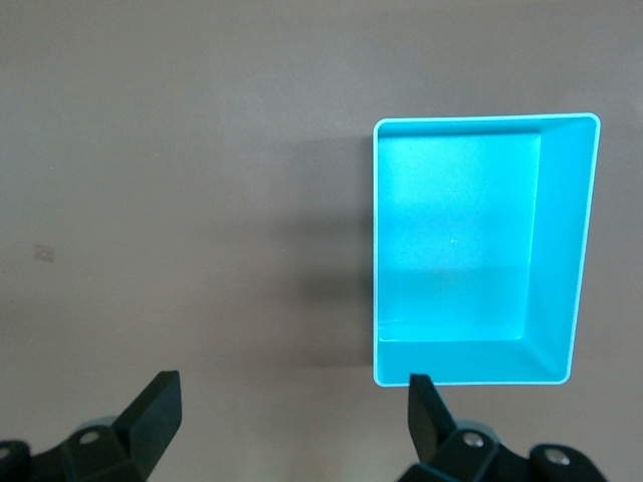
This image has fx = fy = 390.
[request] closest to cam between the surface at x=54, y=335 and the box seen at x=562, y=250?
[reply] The box seen at x=562, y=250.
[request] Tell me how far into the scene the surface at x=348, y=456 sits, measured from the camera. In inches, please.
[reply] 24.5 inches.
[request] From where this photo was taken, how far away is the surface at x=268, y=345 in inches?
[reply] 23.0 inches.
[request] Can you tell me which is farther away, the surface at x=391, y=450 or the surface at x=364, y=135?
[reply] The surface at x=391, y=450.
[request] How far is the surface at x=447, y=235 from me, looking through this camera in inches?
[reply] 21.2 inches.
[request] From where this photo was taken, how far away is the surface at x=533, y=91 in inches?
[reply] 19.5 inches.
